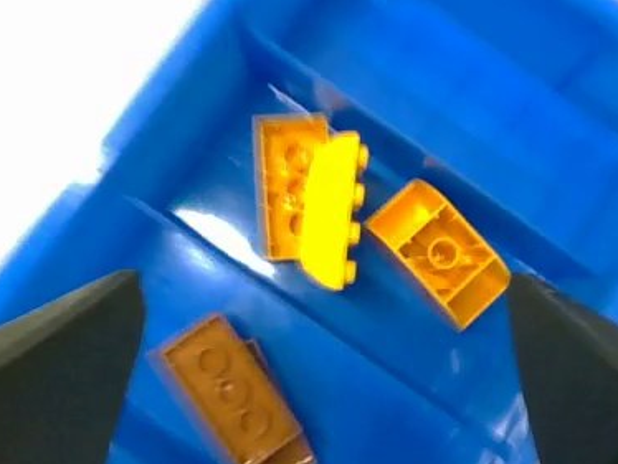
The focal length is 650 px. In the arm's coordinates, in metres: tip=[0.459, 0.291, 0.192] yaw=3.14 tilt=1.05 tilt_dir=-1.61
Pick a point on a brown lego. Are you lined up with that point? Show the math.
Brown lego: pixel (210, 362)
Where the gripper would land if lowered vertically: (319, 304)
Offset right in the image: about -0.046 m
Offset up in the image: about -0.025 m
Image right, in the arm's axes = (cos(yaw), sin(yaw)) = (cos(3.14), sin(3.14)) = (-1.000, 0.002)
Image up, in the arm's axes = (-sin(yaw), cos(yaw)) = (-0.002, -1.000)
Move = offset right * image right + offset up * image up = -0.046 * (-1.000, 0.002) + (-0.025) * (-0.002, -1.000) = (0.046, 0.025) m
Target = tip + move = (0.459, 0.291) + (0.046, 0.025) = (0.505, 0.316) m
Distance to move = sqrt(0.046^2 + 0.025^2) = 0.052 m
Lined up (within 0.02 m)? 0.052 >= 0.02, so no
